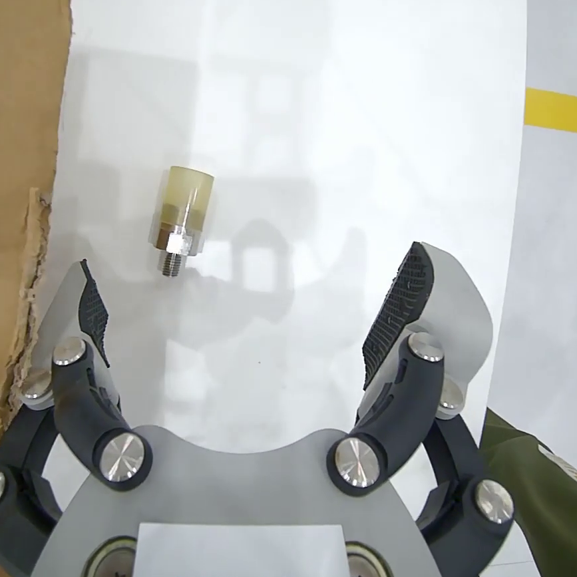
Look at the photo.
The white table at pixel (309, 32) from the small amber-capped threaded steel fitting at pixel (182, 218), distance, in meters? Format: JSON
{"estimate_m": 0.136}
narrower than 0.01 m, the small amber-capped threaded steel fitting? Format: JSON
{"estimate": false}
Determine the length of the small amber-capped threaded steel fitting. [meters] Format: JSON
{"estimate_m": 0.062}
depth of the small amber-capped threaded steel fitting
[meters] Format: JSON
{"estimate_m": 0.176}
